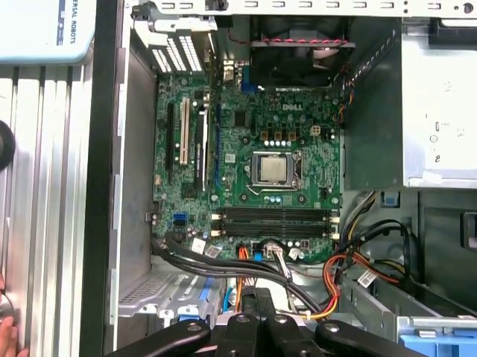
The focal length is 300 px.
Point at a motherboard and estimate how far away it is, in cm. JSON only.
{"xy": [247, 163], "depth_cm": 38.7}
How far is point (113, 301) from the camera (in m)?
0.234
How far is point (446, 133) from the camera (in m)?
0.244
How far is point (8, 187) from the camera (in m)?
0.413
